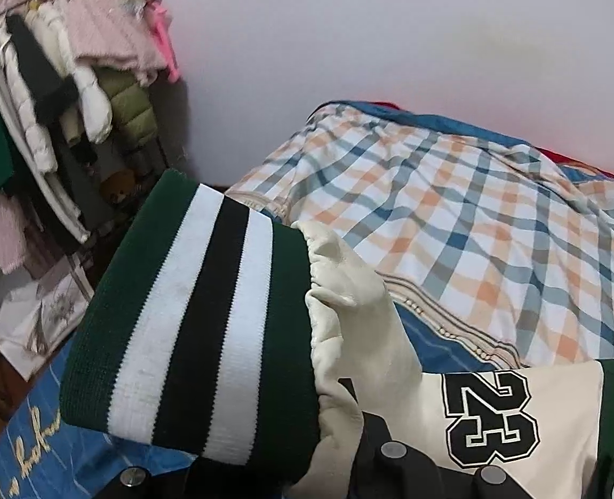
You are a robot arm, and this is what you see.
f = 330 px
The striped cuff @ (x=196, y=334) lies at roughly 66 millimetres from the camera.
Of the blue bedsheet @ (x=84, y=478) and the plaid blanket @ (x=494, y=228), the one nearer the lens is the blue bedsheet.
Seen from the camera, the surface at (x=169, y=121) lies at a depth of 1450 millimetres.
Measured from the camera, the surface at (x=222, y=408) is 59 millimetres away.
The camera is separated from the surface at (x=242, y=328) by 74 millimetres.
